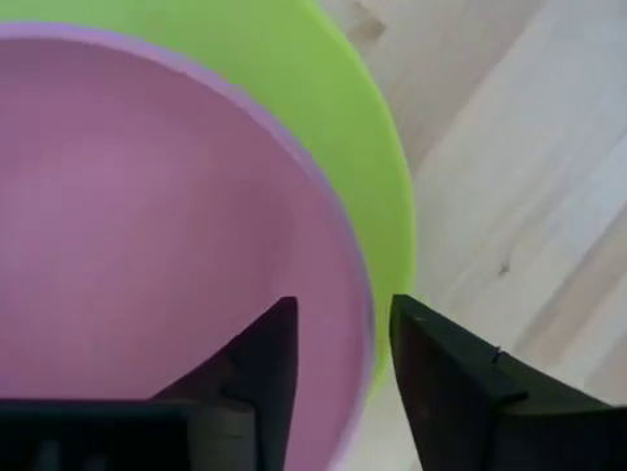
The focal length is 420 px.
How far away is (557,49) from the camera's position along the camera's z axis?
7.44 inches

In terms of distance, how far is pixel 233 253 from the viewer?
0.507ft

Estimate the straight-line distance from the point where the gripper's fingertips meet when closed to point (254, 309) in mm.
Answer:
55

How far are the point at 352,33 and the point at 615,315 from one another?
189 mm

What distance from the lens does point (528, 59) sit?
187 millimetres

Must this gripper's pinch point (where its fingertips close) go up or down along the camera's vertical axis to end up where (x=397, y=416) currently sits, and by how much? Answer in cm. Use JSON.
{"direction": "down", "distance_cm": 6.9}

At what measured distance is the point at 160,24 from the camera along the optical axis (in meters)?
0.151

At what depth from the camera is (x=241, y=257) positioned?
154mm

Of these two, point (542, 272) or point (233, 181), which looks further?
point (542, 272)

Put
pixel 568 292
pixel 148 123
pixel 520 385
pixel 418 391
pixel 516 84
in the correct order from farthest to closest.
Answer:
1. pixel 568 292
2. pixel 516 84
3. pixel 148 123
4. pixel 418 391
5. pixel 520 385

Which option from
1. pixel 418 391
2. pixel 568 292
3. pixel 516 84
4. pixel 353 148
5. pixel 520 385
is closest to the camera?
pixel 520 385

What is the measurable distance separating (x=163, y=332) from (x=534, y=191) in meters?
0.172

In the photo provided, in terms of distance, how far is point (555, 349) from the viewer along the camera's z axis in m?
0.217

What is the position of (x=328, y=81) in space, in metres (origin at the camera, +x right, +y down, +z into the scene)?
(0.005, -0.058, 0.160)

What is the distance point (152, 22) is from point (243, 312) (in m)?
0.110

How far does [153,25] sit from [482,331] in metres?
0.195

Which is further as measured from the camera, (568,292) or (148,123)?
(568,292)

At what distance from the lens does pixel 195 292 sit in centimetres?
15.7

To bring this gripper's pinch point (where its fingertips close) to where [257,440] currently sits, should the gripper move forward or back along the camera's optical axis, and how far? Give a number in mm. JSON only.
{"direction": "back", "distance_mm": 48}

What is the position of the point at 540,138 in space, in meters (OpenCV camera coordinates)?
(0.102, -0.044, 0.195)

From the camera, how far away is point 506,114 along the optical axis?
0.624ft

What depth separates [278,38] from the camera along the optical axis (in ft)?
0.510

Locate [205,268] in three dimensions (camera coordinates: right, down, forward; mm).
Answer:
(-40, 12, 156)

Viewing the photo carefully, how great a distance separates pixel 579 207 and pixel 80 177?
215 millimetres

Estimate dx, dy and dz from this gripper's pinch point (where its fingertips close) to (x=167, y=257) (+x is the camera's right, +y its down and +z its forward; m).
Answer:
(-0.059, -0.012, 0.045)

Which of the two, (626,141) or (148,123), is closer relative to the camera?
(148,123)

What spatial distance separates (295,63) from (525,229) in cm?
13.0
